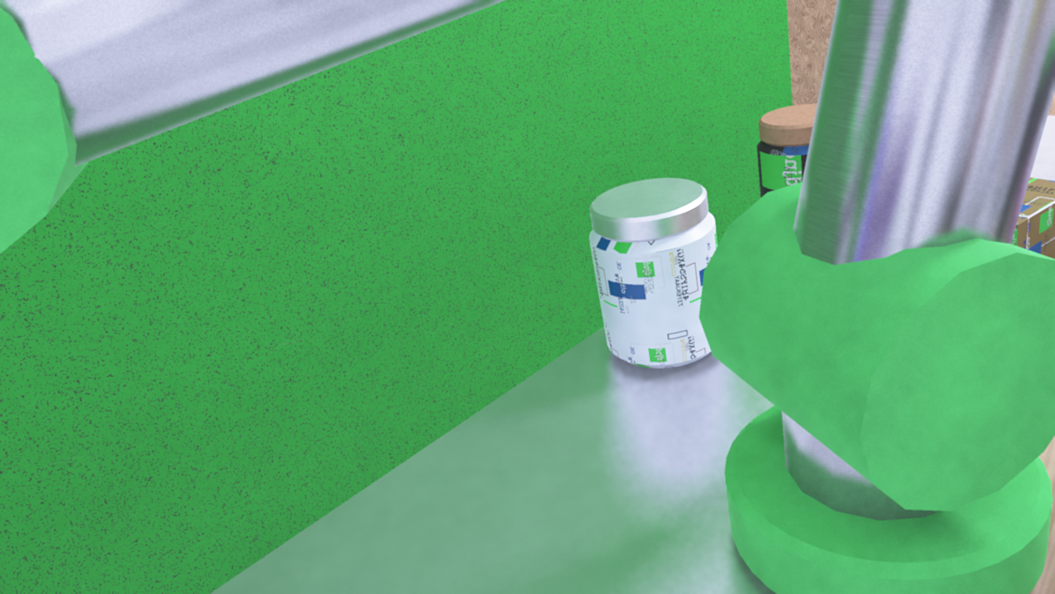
| depth at the jar seen at [652, 269] | 47 centimeters |
| distance the surface at [811, 444] to the jar seen at [652, 269] | 17 centimeters |
| the surface at [273, 468] depth estimate | 58 centimeters |
| viewer distance to the surface at [811, 444] | 31 centimeters |
| the surface at [762, 445] / the surface at [173, 5] distance | 28 centimeters |
| the surface at [762, 445] depth | 36 centimeters |
